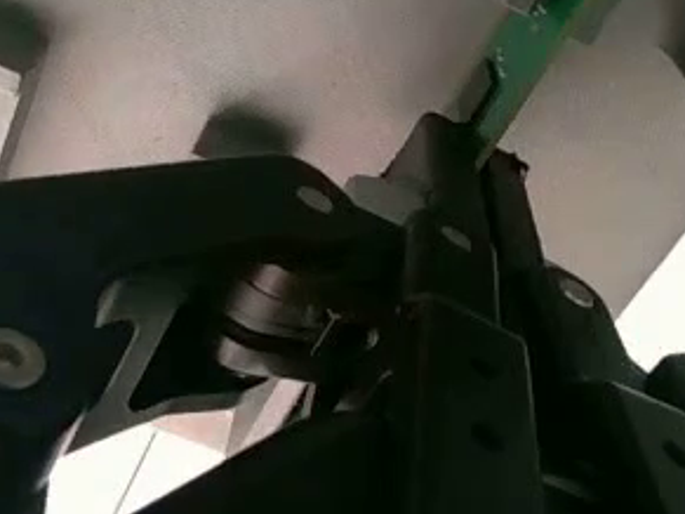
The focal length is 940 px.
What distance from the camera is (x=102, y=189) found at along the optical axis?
101mm

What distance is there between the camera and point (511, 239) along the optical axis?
0.457 feet

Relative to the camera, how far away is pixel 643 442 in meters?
0.09

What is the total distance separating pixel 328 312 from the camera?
4.52 inches

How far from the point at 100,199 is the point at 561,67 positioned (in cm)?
9.0

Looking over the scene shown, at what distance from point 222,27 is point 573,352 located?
83mm

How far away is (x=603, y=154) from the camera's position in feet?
0.55

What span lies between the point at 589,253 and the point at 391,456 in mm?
105

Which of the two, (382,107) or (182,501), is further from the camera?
(382,107)

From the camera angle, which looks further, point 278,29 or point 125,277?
point 278,29

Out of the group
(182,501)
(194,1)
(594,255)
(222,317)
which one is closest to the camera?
(182,501)

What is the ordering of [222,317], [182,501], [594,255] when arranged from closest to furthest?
[182,501]
[222,317]
[594,255]

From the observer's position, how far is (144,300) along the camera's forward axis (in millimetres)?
99

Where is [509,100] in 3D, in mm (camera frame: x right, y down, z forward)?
(27, -25, 149)

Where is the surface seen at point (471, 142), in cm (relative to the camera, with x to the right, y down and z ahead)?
(2.2, -1.9, 15.5)

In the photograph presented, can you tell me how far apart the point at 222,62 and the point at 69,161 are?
0.04m

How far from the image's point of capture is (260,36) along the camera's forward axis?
159 mm

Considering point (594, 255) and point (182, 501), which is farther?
point (594, 255)

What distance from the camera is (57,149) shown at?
0.17 metres

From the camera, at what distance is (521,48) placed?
0.14m

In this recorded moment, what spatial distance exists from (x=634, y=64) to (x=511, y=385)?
8.5 cm

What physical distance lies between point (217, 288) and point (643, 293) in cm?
11.1

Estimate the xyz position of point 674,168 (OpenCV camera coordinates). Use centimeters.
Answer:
(6.1, -1.6, 16.7)
